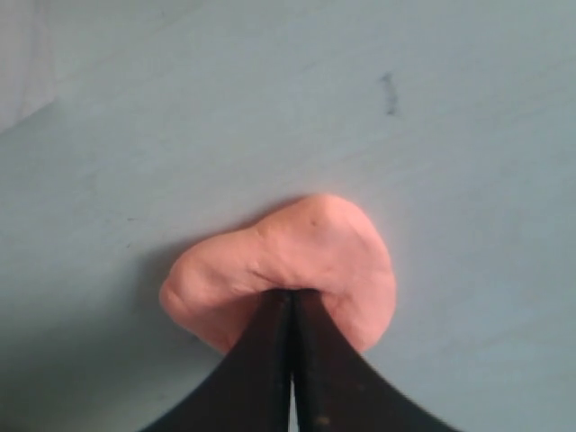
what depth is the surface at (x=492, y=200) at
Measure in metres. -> 0.12
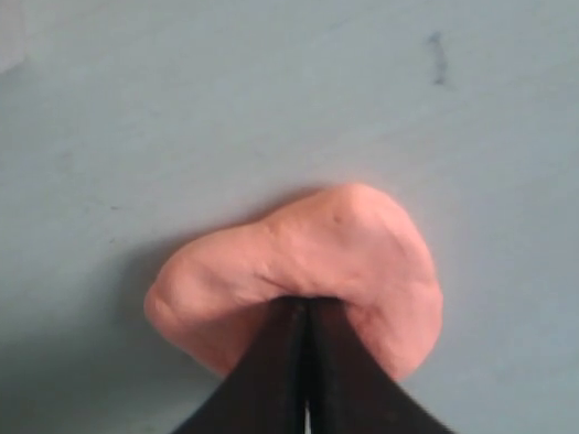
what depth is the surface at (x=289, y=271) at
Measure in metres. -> 0.11
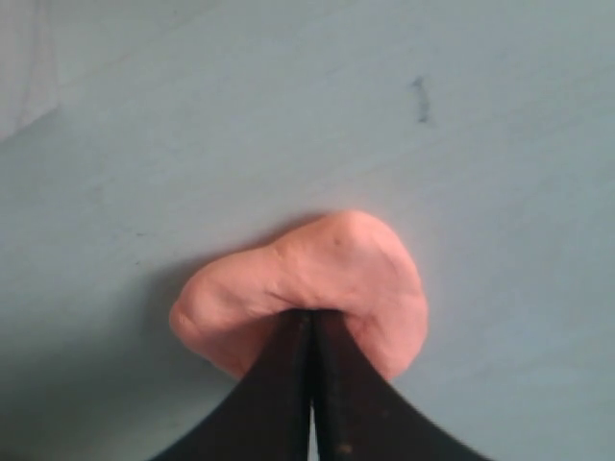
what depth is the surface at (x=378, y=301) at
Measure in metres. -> 0.12
